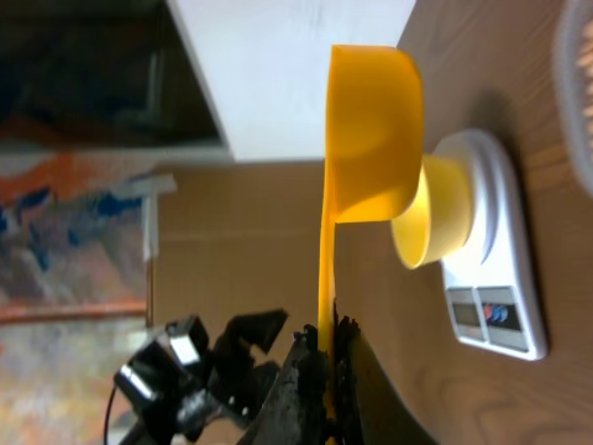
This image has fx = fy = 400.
- Of the two, the spot at (273, 36) and the spot at (172, 215), which is closest to the camera?
- The spot at (273, 36)
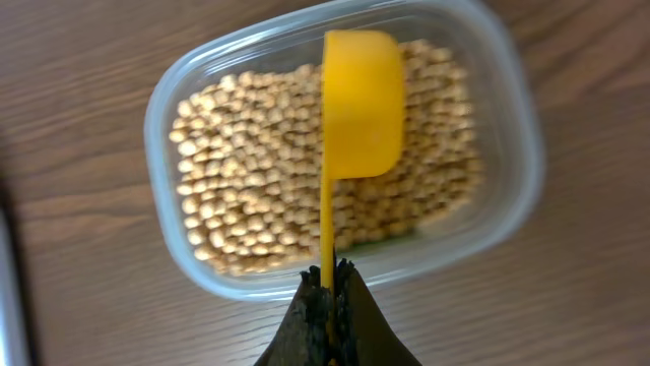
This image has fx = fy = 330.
- Of the two, the spot at (258, 262) and the spot at (506, 15), which is closest to the camera?
- The spot at (258, 262)
